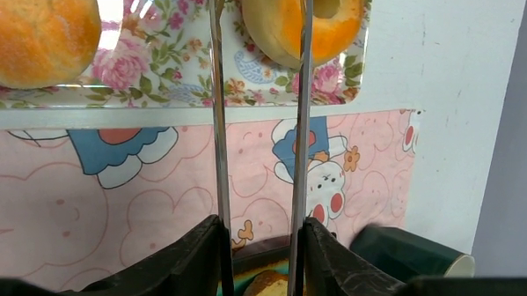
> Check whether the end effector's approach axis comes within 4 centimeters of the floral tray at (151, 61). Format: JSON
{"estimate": false}
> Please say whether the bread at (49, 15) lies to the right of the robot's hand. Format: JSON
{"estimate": false}
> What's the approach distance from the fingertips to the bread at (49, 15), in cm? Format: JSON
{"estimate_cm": 6.6}
